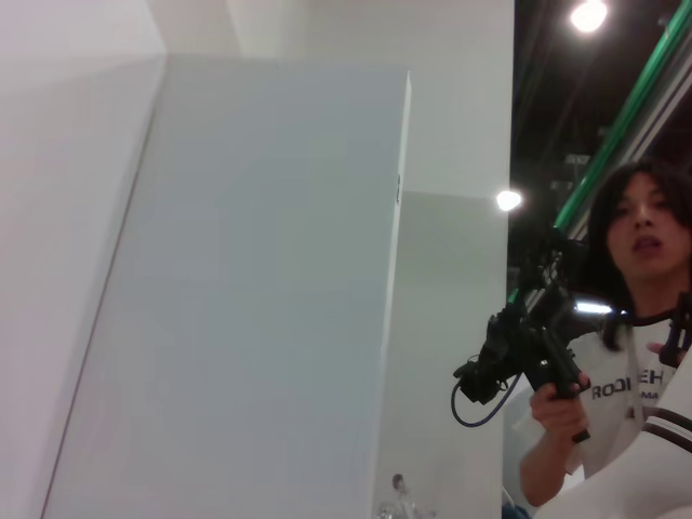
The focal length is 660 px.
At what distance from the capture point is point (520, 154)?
13.913 ft

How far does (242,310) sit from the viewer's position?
86.0 centimetres

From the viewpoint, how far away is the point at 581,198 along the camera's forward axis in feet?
11.631

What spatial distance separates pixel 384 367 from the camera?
830 millimetres

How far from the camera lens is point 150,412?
819mm

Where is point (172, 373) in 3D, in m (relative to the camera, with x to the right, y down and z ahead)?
(-0.209, 0.141, 0.835)

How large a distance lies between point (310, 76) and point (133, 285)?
40.7cm

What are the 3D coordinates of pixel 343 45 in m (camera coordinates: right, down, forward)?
(0.016, -0.710, 2.172)

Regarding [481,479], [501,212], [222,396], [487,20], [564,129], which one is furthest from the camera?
[564,129]

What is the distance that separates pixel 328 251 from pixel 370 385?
188 mm

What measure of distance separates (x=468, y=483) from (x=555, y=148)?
2.944 m

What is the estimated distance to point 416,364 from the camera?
170.7 cm

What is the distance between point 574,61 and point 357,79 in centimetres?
288.7

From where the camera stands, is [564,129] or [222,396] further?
[564,129]

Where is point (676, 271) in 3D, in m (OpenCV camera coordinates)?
(0.553, 0.017, 1.089)

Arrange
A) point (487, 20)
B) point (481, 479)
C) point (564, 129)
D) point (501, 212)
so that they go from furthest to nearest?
point (564, 129), point (487, 20), point (501, 212), point (481, 479)

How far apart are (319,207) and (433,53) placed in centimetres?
141.2

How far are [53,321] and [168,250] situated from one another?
0.600ft

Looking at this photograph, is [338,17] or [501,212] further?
[338,17]

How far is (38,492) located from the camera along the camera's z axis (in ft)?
2.527

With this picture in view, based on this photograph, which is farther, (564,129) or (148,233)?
(564,129)

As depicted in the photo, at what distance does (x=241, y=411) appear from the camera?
81.4 centimetres

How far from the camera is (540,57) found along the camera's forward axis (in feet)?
11.637
